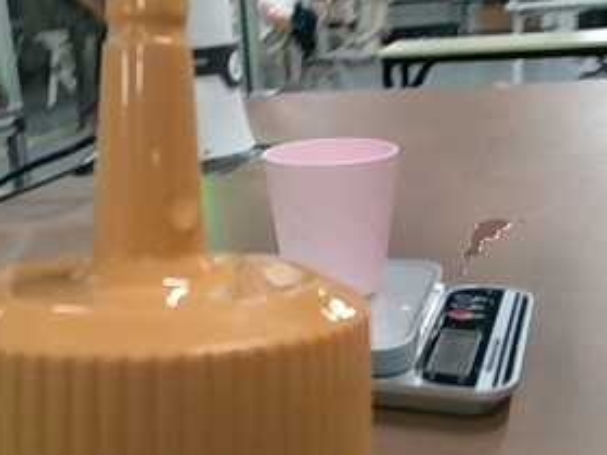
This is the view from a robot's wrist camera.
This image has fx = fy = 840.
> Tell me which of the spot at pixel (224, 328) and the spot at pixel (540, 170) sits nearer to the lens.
The spot at pixel (224, 328) is nearer the lens.
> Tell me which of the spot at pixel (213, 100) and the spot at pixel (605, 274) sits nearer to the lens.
The spot at pixel (605, 274) is nearer the lens.
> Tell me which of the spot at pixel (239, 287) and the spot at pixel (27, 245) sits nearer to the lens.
The spot at pixel (239, 287) is nearer the lens.
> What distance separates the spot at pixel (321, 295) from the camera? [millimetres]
That's 93 mm.
